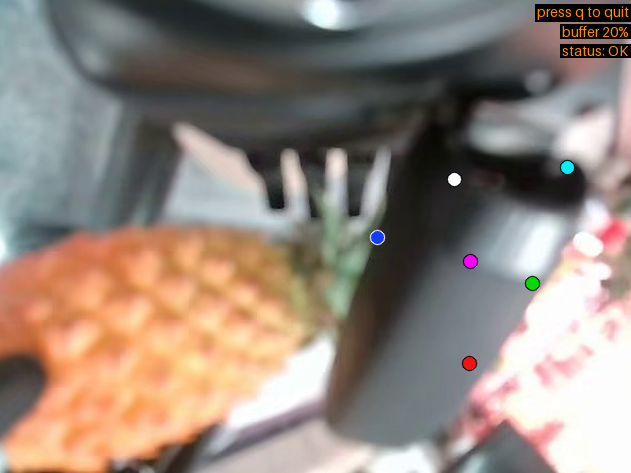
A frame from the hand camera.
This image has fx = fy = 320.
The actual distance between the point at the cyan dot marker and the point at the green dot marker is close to 22 mm.
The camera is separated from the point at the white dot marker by 52 mm.
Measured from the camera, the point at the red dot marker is 79 mm away.
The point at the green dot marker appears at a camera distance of 58 mm.
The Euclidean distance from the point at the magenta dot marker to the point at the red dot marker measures 39 mm.
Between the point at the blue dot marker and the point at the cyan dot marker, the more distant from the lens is the point at the blue dot marker.
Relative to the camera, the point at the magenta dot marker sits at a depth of 55 mm.
